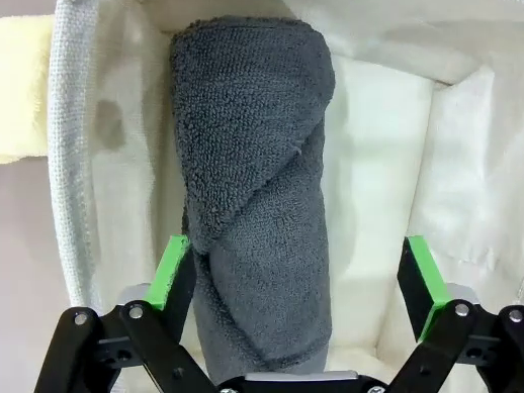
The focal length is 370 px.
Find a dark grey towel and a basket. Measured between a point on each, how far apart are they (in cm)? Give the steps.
Dark grey towel: pixel (256, 182), depth ≈ 16.3 cm
Basket: pixel (65, 110), depth ≈ 10.0 cm
Gap in the image plane ≈ 6.2 cm
Depth gap = 16.3 − 10.0 = 6.3 cm
Distance = √(gap in the image plane² + depth gap²) = √(6.2² + 6.3²) = 8.8 cm
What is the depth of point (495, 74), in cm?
19.8
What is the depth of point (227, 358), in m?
0.183
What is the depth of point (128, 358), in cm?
8.4
